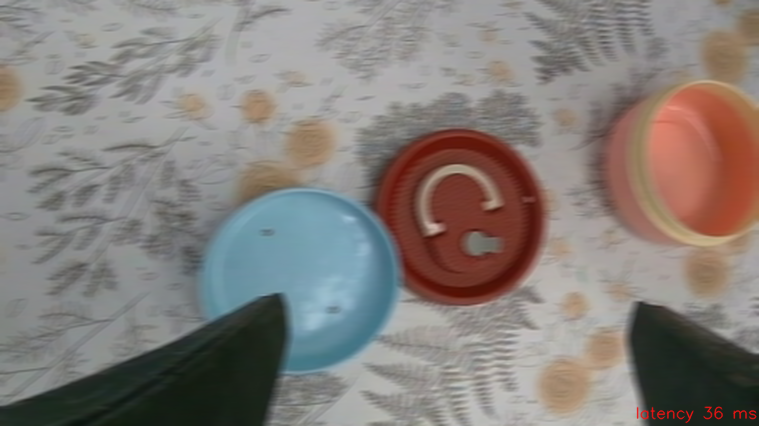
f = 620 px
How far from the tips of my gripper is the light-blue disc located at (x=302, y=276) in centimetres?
24.3 cm

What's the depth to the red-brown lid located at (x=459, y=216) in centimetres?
40.0 cm

